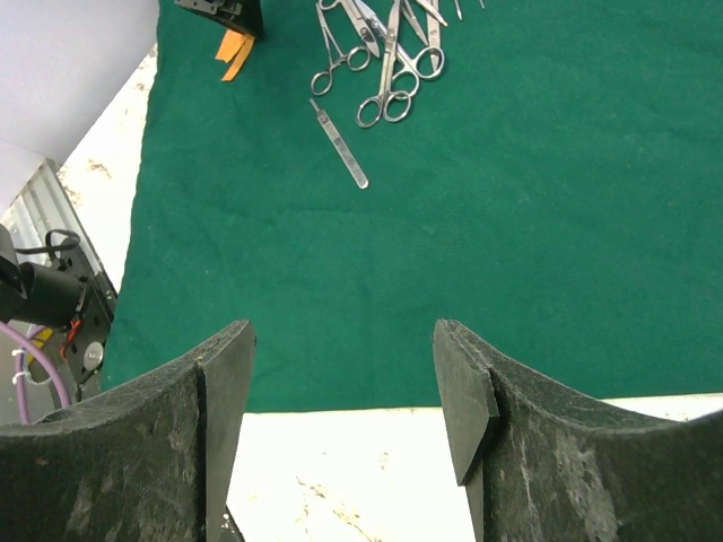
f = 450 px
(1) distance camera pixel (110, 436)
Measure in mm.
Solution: 62
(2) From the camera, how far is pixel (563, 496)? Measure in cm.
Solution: 6.1
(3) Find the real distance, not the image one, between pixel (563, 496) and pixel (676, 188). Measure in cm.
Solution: 26.7
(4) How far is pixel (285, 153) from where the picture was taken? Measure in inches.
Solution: 16.5
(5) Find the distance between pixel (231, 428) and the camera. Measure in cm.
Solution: 12.1
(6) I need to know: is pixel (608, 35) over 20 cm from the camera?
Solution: Yes.
